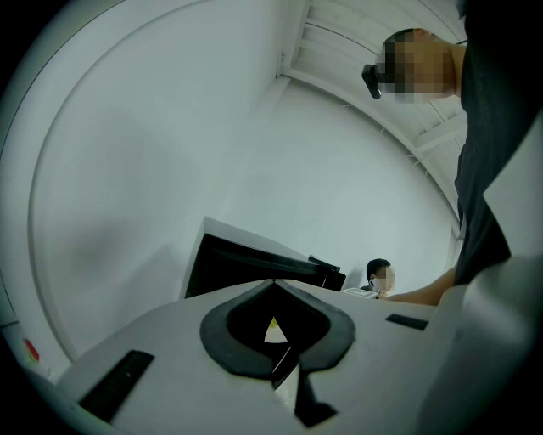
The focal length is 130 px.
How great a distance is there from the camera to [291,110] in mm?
1020

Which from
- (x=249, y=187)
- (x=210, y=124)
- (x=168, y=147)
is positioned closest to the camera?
(x=168, y=147)

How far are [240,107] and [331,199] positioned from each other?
1.02 m

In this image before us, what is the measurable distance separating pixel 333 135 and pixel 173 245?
5.124 ft

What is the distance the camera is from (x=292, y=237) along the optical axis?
99.2 cm

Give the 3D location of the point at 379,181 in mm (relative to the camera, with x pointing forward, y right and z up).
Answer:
(1072, 1114, 366)

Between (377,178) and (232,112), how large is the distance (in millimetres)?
1440

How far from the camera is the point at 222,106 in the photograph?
0.58 metres

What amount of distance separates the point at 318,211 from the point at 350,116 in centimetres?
117.4

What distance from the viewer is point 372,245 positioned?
104.8 centimetres

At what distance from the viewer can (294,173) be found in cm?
100.7

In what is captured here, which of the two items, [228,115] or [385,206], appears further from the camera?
[385,206]

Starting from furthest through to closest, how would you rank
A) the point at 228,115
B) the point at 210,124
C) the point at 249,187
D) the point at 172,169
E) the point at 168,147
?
the point at 249,187 > the point at 228,115 > the point at 210,124 > the point at 172,169 > the point at 168,147

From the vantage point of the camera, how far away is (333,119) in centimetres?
105.0

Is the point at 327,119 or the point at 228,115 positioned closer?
the point at 228,115

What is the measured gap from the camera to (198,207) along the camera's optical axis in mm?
821

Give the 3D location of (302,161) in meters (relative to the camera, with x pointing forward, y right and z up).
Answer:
(1.014, 0.257, 0.463)

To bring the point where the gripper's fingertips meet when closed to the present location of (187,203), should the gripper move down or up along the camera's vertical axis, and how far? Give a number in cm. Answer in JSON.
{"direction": "up", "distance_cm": 13.2}

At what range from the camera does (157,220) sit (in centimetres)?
48.0

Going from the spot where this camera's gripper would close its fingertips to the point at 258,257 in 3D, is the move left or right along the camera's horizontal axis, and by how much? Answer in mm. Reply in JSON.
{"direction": "left", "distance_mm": 36}

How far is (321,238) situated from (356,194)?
0.53 meters

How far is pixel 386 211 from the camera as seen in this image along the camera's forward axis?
107.0 cm

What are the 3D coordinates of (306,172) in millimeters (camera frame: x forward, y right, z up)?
(1014, 290, 372)

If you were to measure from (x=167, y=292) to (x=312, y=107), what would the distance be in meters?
1.96

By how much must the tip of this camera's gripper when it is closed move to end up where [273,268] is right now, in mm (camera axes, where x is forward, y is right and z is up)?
(169, -4, -65)

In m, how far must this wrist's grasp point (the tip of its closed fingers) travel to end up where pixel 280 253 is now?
0.20

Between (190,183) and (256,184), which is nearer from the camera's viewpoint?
(190,183)
